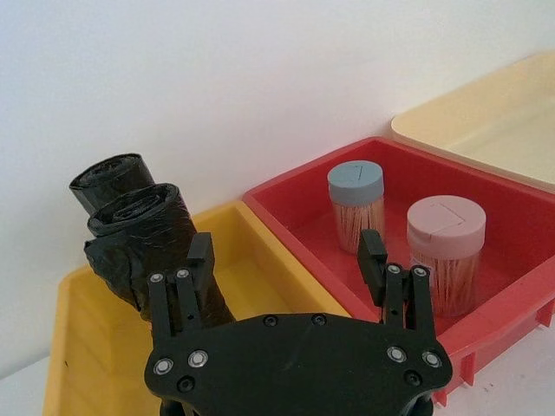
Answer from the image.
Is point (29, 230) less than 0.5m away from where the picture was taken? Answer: yes
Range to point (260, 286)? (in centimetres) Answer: about 34.0cm
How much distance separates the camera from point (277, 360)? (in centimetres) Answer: about 10.2cm
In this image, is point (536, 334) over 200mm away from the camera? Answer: yes
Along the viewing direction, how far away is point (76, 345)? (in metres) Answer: about 0.259m
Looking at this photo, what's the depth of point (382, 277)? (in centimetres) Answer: about 14.7cm
